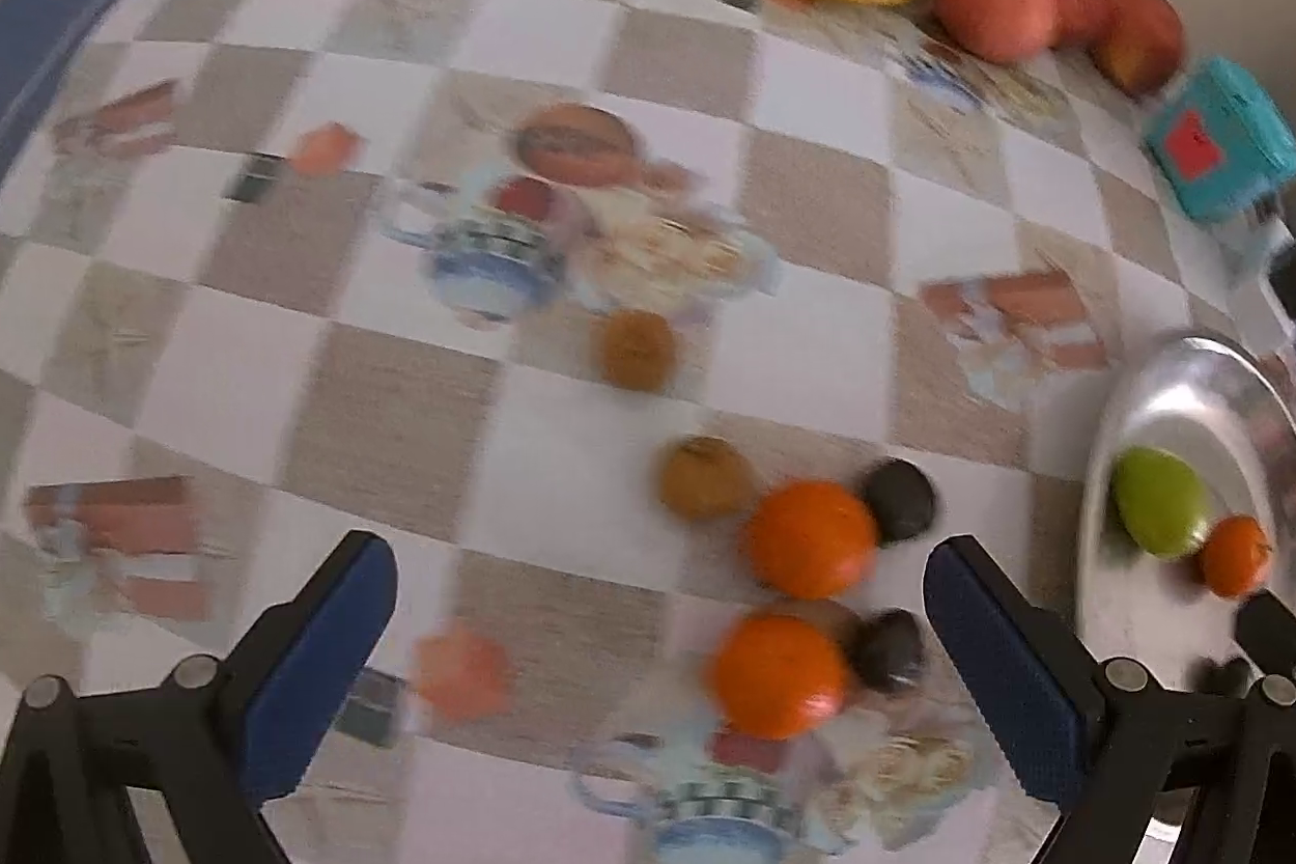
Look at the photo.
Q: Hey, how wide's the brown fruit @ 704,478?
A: Approximately 2.8 centimetres
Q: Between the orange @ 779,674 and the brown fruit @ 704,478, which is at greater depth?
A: The brown fruit
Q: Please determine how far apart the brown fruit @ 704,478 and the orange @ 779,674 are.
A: Approximately 5.9 centimetres
